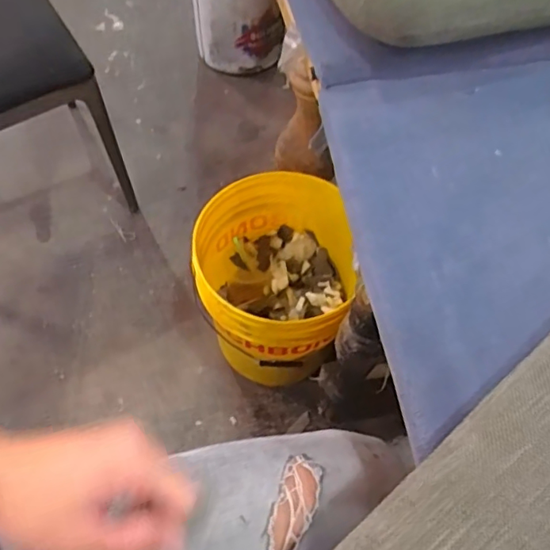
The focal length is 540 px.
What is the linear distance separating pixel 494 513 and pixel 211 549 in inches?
8.93

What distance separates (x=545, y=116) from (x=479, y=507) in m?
0.434

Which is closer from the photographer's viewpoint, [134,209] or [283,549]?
[283,549]

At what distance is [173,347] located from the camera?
1.189 metres

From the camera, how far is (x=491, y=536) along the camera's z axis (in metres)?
0.296

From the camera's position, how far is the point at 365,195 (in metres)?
0.511

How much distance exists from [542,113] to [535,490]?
1.366 ft

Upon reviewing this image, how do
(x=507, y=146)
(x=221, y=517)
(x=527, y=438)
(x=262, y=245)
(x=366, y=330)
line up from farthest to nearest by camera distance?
(x=262, y=245) > (x=366, y=330) > (x=507, y=146) > (x=221, y=517) > (x=527, y=438)

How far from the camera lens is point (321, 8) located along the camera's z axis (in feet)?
1.978

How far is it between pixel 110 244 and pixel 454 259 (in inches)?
40.63

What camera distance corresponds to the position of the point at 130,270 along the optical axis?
4.278 ft

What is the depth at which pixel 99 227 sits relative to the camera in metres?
1.345

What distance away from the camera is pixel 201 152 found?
151.1 cm

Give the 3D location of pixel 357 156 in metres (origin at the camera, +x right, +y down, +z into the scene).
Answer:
(0.081, -0.118, 0.534)

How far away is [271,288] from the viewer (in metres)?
1.075

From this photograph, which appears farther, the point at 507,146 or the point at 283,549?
the point at 507,146

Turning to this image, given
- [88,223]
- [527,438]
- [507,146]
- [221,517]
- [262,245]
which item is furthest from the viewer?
[88,223]

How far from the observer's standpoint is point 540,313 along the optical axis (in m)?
0.450

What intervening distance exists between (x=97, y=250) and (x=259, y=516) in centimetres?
101.6

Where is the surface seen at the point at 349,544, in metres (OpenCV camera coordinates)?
(0.043, 0.155, 0.311)

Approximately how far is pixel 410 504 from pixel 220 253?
83.8cm

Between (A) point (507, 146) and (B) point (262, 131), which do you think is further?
(B) point (262, 131)

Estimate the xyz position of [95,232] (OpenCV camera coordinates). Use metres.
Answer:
(-0.448, -0.106, 1.344)
